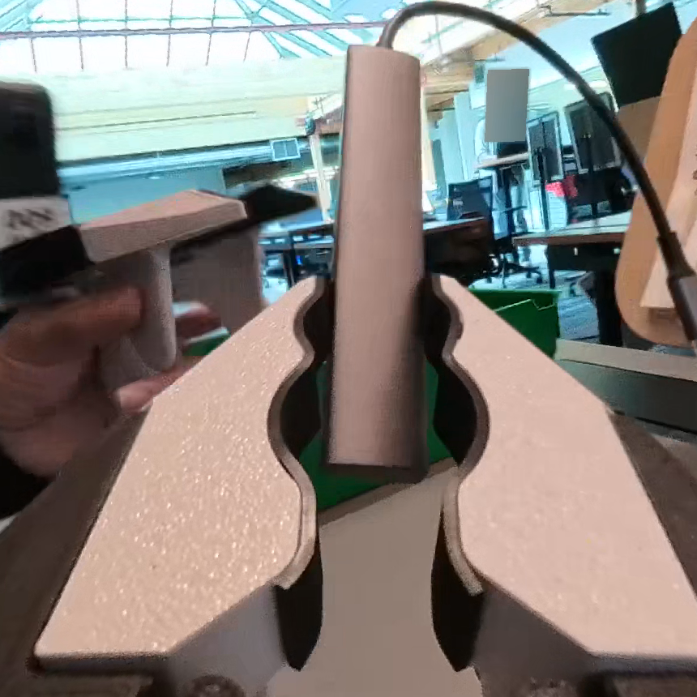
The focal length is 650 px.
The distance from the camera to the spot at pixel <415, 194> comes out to 15.6 centimeters.
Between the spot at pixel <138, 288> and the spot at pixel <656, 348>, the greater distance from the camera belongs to the spot at pixel <656, 348>.
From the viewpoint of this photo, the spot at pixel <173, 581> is 7.1 centimeters away.
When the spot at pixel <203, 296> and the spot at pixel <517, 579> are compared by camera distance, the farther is the spot at pixel <203, 296>.
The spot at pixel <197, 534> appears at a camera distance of 7.6 centimeters.
